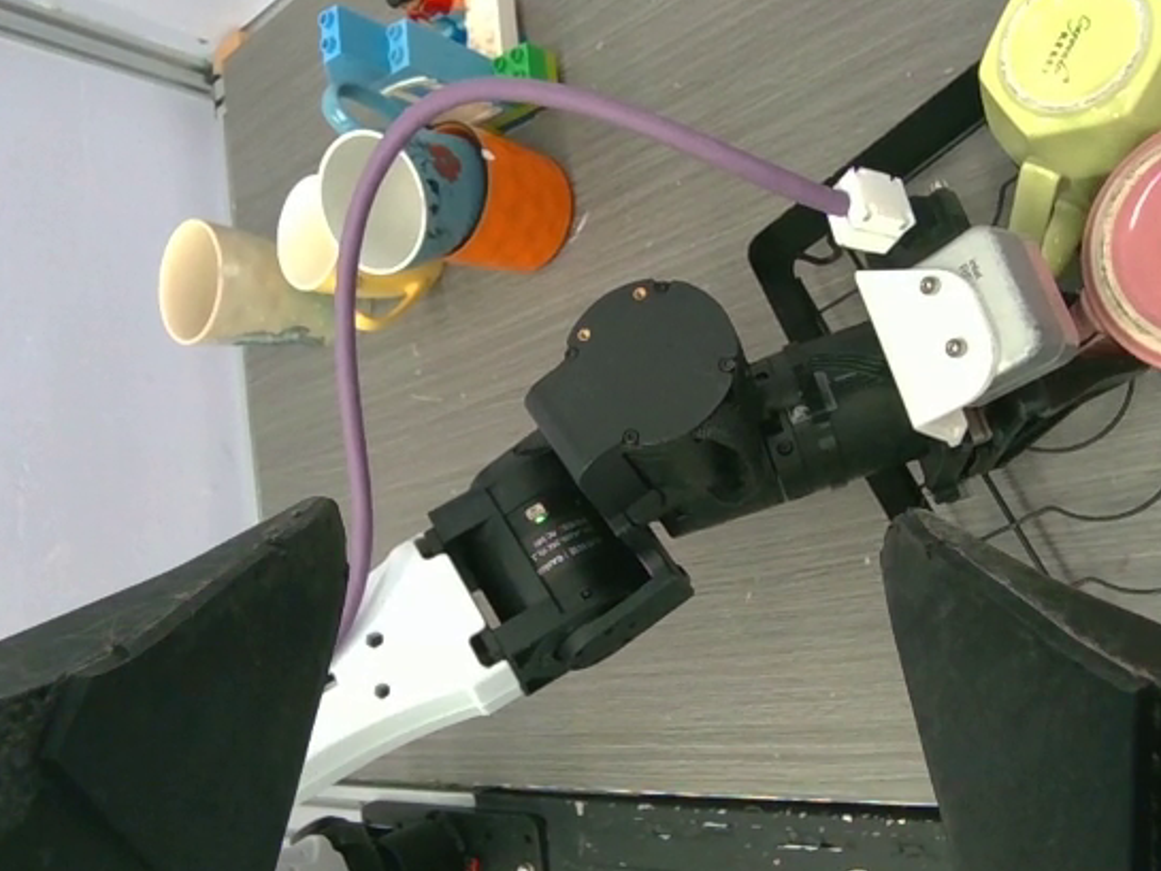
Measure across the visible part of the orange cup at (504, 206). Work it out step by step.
Actual size ≈ 8.4 cm
Endpoints: (504, 137), (504, 269)
Size in pixels = 269 - 137 = 132 px
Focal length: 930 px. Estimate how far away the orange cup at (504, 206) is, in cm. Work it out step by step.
Distance = focal length · actual size / size in pixels = 930 · 8.4 / 132 = 59.2 cm
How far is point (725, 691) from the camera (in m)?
0.550
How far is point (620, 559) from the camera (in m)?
0.345
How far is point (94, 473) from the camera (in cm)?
83.6
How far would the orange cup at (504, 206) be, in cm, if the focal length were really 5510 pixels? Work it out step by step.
Distance = focal length · actual size / size in pixels = 5510 · 8.4 / 132 = 350.6 cm
